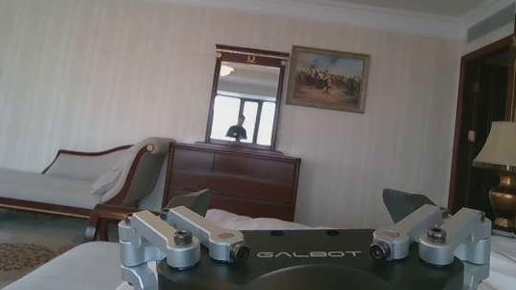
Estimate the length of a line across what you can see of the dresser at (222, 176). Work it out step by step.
Actual size ≈ 110.9 cm
Endpoints: (168, 167), (296, 189)
Size in pixels = √((296 − 168)² + (189 − 167)²) = 130 px
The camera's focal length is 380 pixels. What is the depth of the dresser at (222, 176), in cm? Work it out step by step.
Depth = focal length × actual size ÷ size in pixels = 380 × 110.9 ÷ 130 = 324.2 cm
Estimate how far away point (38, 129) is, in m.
3.690
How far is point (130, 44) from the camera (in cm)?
378.9
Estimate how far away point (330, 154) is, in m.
3.756
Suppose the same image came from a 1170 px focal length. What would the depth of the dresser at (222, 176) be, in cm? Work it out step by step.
Depth = focal length × actual size ÷ size in pixels = 1170 × 110.9 ÷ 130 = 998.1 cm
